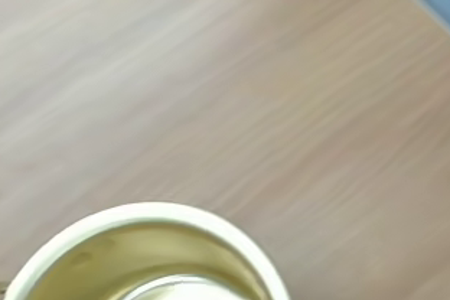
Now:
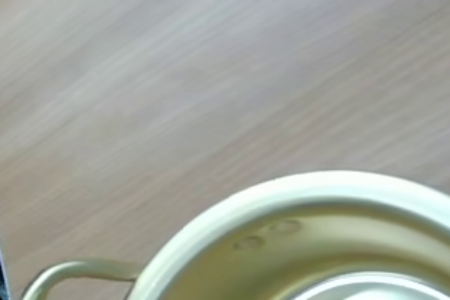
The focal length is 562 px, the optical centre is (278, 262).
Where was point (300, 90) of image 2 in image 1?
[110, 170]
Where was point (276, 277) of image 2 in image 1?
[106, 288]
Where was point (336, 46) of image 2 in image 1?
[132, 140]
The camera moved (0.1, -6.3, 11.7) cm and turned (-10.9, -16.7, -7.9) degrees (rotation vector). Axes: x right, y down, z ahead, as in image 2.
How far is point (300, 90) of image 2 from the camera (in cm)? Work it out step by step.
Same point in image 1: (110, 170)
Lens distortion: small
Without the rotation = (110, 170) rotated by (10.9, 16.7, 7.9) degrees = (296, 49)
Parallax in y = 49 − 90 = -41 px
Pixels from centre = 49 − 262 = -213 px
Depth = (focal length × move down − pixels from centre × move ahead) ÷ parallax = (562 × (-6.3) − (-213) × 11.7) ÷ (-41) = (-3540.6 − (-2492.1)) ÷ (-41) = -1048.5 ÷ (-41) = 25.6 cm
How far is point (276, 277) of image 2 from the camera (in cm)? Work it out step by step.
Same point in image 1: (106, 288)
Lens distortion: small
Without the rotation = (106, 288) rotated by (10.9, 16.7, 7.9) degrees = (279, 169)
Parallax in y = 169 − 277 = -108 px
Pixels from centre = 169 − 262 = -93 px
Depth = (focal length × move down − pixels from centre × move ahead) ÷ parallax = (562 × (-6.3) − (-93) × 11.7) ÷ (-108) = (-3540.6 − (-1088.1)) ÷ (-108) = -2452.5 ÷ (-108) = 22.7 cm
